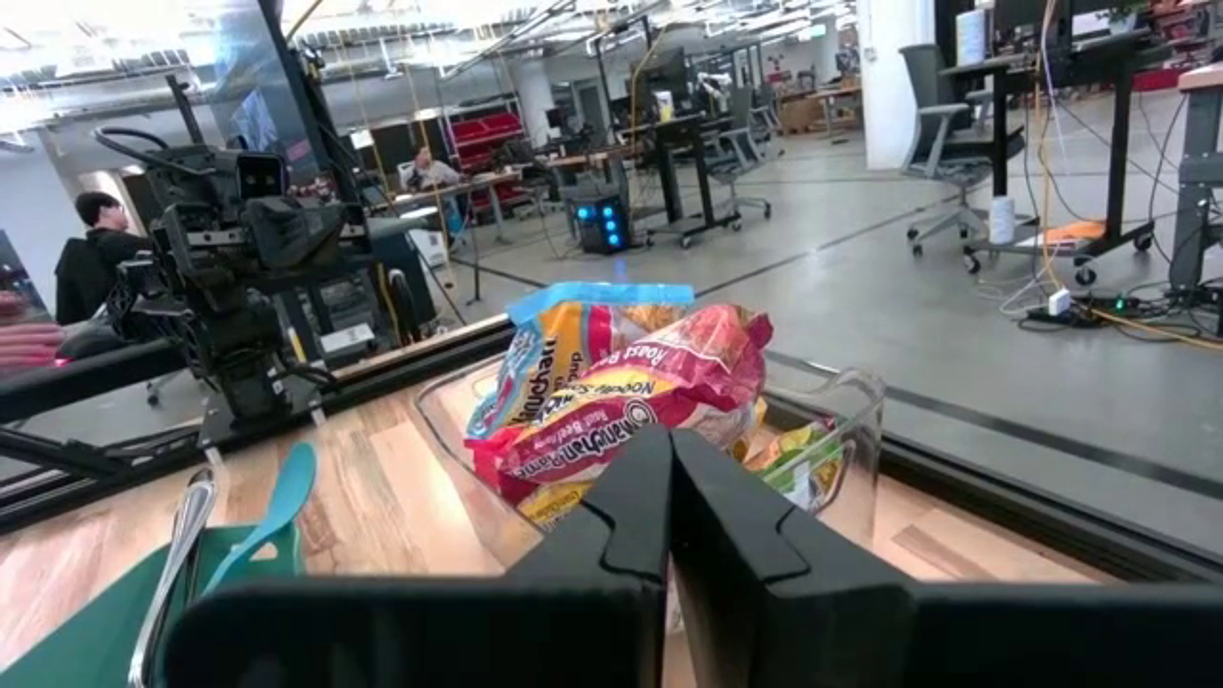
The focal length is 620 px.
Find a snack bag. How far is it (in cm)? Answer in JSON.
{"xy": [681, 381], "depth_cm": 25.7}
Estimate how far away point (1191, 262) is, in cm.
238.5
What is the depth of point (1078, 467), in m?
1.641
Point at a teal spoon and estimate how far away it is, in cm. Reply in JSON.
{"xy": [295, 480], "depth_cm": 37.9}
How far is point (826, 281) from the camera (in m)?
3.493
